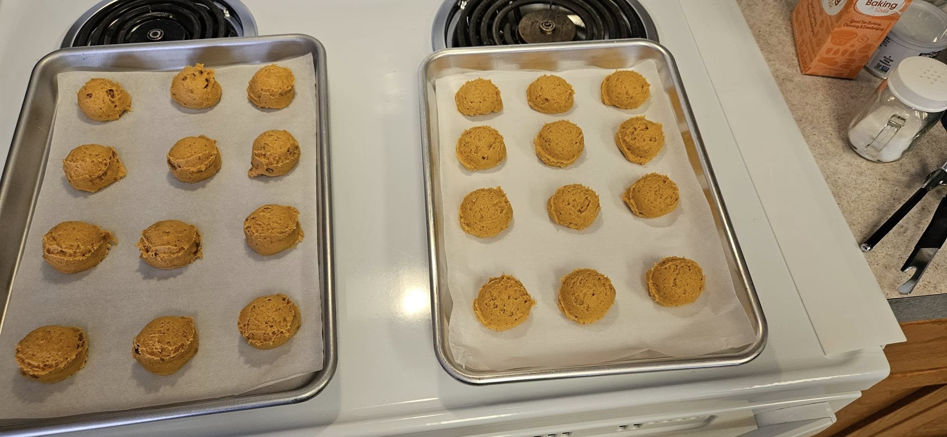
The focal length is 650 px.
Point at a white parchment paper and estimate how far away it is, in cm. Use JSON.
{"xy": [580, 248], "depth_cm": 53.5}
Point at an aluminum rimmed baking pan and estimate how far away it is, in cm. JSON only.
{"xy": [533, 210], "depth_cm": 55.2}
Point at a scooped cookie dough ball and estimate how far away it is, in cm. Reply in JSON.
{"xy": [76, 246], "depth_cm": 49.3}
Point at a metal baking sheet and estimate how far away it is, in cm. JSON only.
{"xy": [695, 159], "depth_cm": 56.9}
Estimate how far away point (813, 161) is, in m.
0.572
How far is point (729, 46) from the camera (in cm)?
64.0
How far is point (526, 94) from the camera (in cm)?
60.9
